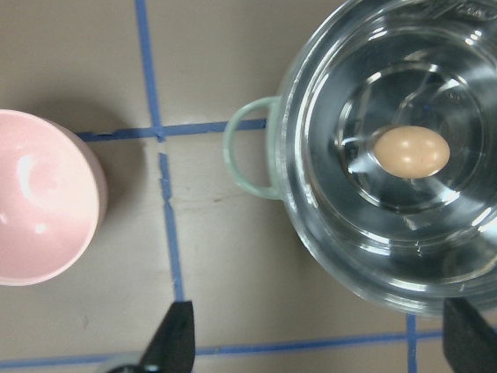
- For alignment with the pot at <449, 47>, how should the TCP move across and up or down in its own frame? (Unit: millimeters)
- It's 122 mm right and 132 mm up in the gripper's frame.
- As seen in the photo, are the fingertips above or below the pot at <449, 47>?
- The fingertips appear below the pot at <449, 47> in the photo.
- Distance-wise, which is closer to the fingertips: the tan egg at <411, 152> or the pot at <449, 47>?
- Pretty sure it's the tan egg.
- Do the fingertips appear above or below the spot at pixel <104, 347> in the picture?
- In the picture, the fingertips are above the spot at pixel <104, 347>.
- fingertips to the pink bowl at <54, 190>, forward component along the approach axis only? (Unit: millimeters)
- About 239 mm along the axis.
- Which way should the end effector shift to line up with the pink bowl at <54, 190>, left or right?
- Confirmed: left.
